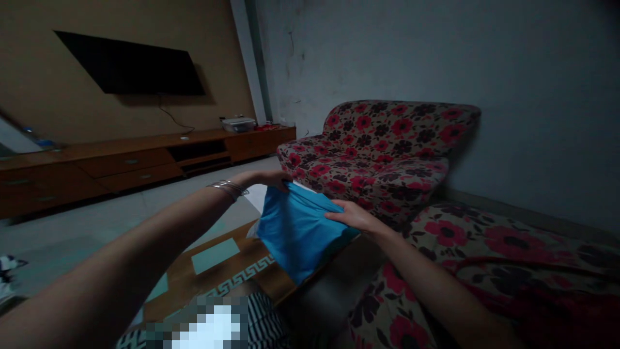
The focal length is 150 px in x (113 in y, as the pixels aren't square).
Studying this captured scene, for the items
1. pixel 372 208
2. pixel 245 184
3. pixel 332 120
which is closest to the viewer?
pixel 245 184

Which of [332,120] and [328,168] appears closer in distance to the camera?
[328,168]

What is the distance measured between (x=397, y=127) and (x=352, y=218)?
1.174 meters

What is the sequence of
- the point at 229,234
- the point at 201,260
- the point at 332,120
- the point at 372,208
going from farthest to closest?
the point at 332,120, the point at 372,208, the point at 229,234, the point at 201,260

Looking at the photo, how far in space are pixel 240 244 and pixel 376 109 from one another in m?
1.537

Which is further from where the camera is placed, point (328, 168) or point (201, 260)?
point (328, 168)

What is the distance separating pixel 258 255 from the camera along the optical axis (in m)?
0.751

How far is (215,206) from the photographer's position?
0.230 m

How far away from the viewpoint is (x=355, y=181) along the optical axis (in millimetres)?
941

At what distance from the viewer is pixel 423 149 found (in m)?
1.036

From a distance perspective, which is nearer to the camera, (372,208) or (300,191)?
(300,191)

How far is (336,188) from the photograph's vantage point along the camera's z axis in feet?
3.384

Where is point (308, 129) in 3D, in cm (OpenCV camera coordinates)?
(-5.4, -89.0, 202.9)

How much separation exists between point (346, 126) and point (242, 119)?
1.490m

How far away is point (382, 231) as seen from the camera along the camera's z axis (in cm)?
26.9

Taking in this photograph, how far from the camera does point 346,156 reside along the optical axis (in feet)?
4.279

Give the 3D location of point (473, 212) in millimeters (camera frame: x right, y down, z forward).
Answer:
(564, 155, 529)

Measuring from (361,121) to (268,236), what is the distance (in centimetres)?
132.3

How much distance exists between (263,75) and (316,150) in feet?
5.632

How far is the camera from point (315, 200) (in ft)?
1.163

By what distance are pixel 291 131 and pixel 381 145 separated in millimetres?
1466

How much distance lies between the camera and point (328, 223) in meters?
0.328

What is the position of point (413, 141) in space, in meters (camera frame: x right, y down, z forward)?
(0.715, -0.360, 1.070)
